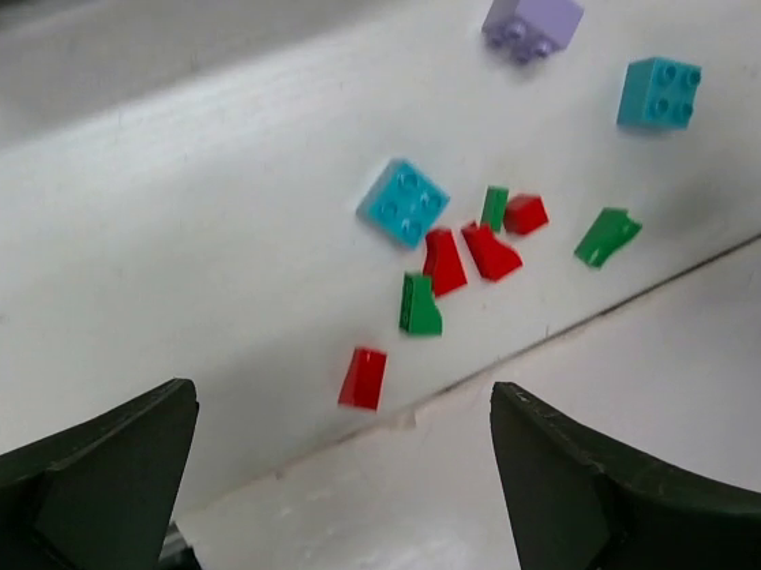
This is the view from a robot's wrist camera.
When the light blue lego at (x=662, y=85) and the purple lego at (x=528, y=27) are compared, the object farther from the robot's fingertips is the light blue lego.
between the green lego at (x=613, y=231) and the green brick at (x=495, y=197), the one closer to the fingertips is the green brick.
